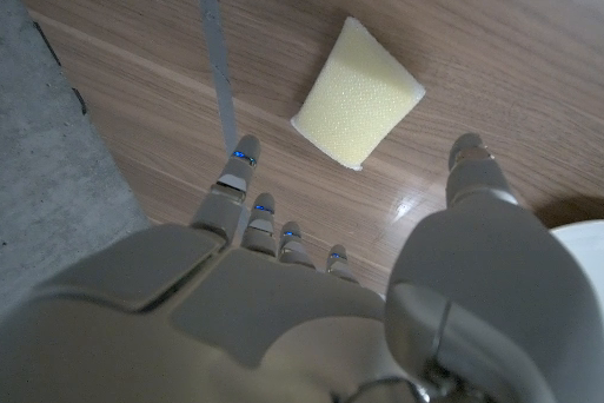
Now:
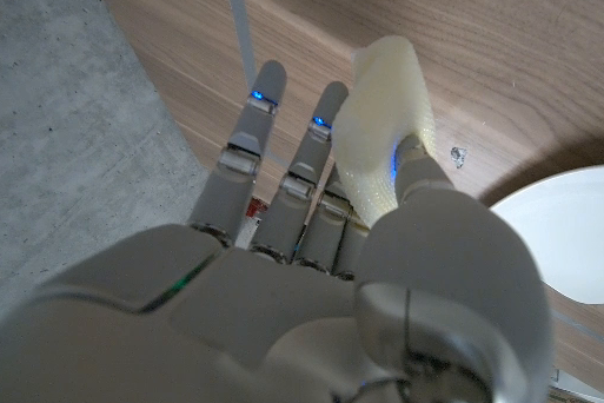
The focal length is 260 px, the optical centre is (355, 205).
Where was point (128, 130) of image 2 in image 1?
[95, 233]
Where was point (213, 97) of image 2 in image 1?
[193, 191]
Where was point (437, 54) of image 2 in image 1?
[413, 142]
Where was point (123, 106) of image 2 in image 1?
[92, 209]
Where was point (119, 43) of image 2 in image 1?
[97, 149]
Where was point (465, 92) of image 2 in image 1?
[442, 170]
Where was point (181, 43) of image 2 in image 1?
[165, 145]
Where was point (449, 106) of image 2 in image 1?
[428, 183]
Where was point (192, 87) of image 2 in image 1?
[171, 184]
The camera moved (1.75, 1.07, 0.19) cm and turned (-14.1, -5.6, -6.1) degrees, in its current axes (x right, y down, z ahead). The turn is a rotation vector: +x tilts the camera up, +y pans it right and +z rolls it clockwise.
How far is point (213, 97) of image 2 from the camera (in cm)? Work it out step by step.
Same point in image 1: (193, 191)
Lens distortion: small, but non-square pixels can throw off triangulation
Estimated depth ≈ 39.9 cm
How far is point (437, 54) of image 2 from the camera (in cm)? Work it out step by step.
Same point in image 1: (413, 142)
Lens distortion: small, but non-square pixels can throw off triangulation
Estimated depth ≈ 21.1 cm
